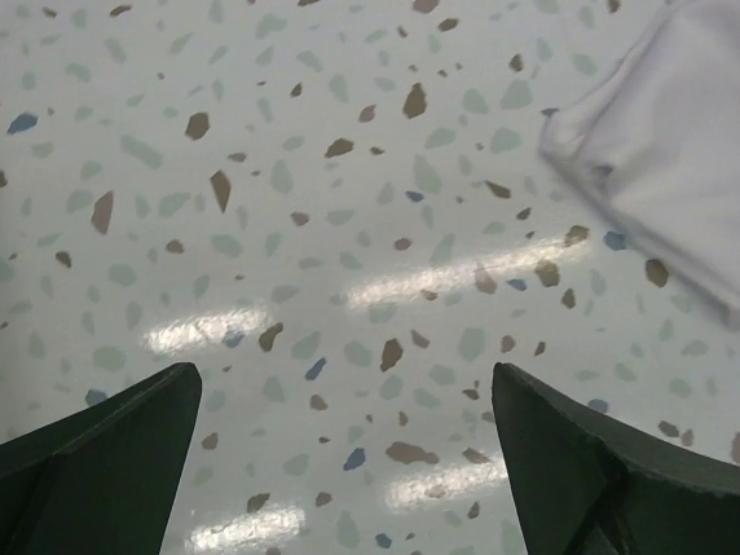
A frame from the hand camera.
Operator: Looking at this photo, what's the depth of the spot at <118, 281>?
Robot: about 0.306 m
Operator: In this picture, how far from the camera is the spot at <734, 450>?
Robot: about 0.303 m
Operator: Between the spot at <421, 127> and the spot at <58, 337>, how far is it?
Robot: about 0.258 m
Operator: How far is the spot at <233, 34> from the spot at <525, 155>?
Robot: about 0.207 m
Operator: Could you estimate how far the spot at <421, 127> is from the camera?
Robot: about 0.327 m
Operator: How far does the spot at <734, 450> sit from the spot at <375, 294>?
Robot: about 0.240 m
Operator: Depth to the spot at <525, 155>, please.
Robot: about 0.326 m
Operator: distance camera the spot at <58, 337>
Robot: about 0.300 m
